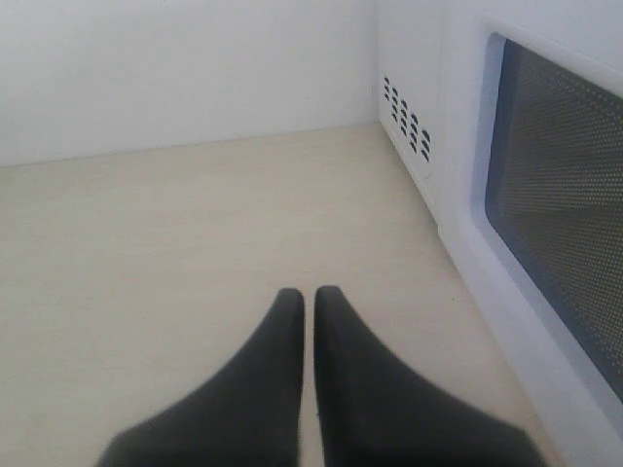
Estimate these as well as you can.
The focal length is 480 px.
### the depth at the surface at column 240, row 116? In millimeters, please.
632 mm

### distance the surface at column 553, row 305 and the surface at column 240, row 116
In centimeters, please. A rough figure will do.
46 cm

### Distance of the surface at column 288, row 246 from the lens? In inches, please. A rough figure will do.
17 in

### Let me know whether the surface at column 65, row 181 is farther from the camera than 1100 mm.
nope

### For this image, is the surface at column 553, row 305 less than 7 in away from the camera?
nope

